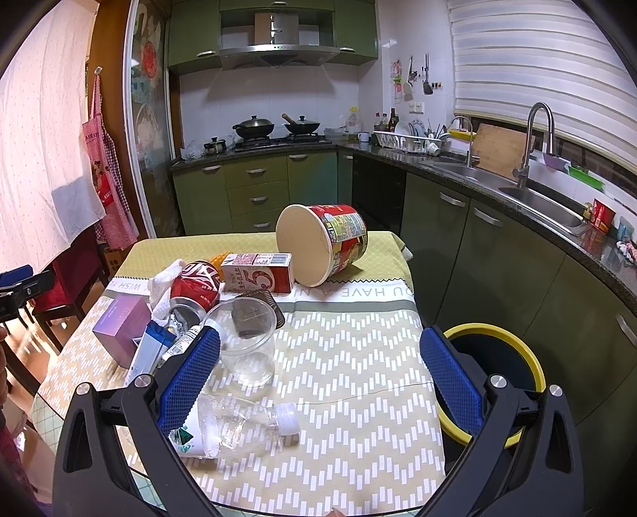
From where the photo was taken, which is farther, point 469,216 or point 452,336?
point 469,216

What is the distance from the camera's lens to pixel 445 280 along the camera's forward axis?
0.950 metres

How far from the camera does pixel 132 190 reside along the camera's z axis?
0.934 metres

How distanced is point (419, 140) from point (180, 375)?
1.629m

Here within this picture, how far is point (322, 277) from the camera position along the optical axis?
37.4cm

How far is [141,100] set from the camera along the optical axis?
0.858 metres

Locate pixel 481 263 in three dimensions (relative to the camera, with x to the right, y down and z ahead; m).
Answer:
(0.585, 0.010, 0.736)

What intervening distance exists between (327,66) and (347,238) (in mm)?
2318

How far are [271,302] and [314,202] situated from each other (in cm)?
169.1

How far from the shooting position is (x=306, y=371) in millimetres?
270

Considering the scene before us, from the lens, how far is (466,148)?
3.860 ft

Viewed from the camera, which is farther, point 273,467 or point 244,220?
point 244,220

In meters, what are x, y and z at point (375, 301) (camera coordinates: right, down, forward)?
(0.089, 0.063, 0.369)

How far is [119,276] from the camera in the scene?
0.436 metres

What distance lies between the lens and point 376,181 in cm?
135.1

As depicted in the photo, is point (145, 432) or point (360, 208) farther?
point (360, 208)

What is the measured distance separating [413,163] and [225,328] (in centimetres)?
109.3

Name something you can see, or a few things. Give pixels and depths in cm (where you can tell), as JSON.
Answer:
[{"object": "red-and-white carton", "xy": [257, 273], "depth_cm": 37.5}, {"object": "crushed clear bottle", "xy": [235, 428]}, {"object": "clear plastic cup", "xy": [245, 344]}, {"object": "sink", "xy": [545, 203]}, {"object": "tipped noodle cup", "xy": [321, 243], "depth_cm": 35.6}, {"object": "red can", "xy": [196, 283], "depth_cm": 32.1}]
